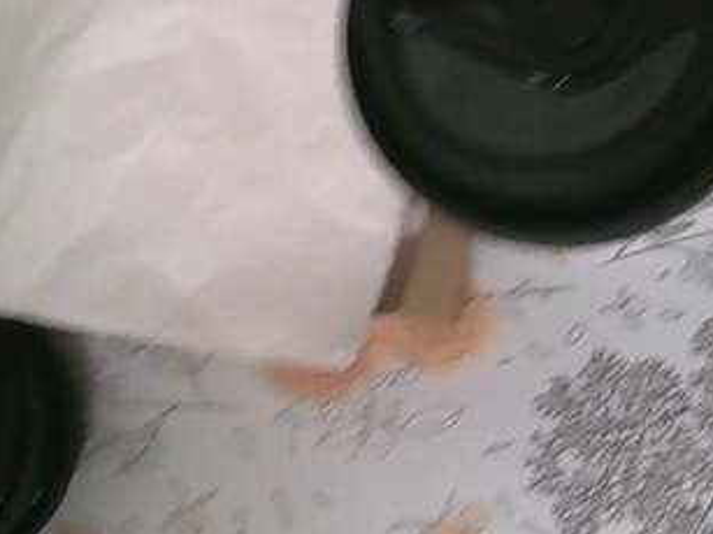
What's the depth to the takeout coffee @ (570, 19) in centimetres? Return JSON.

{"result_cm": 15.8}

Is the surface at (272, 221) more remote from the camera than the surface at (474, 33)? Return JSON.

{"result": true}

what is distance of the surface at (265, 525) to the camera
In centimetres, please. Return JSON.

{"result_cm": 30.9}

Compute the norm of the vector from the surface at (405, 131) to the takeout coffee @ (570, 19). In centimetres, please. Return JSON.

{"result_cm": 3.7}

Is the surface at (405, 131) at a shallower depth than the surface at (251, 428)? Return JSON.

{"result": true}

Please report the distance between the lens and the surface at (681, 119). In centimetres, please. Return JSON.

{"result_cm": 15.1}

